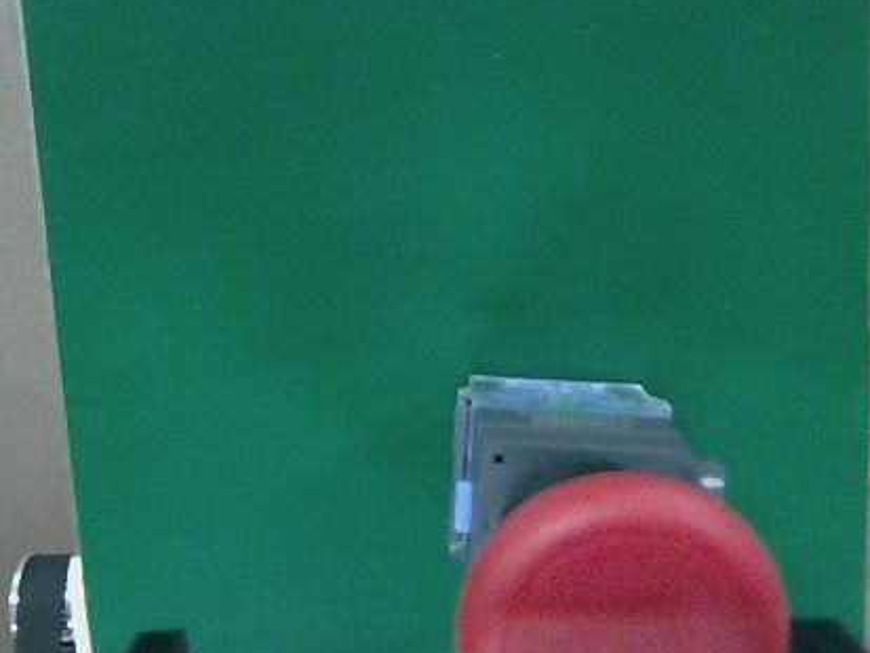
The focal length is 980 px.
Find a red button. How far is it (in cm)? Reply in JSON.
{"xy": [622, 620], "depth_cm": 13.0}
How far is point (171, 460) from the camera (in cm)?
18.3
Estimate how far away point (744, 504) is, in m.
0.185
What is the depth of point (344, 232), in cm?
17.8
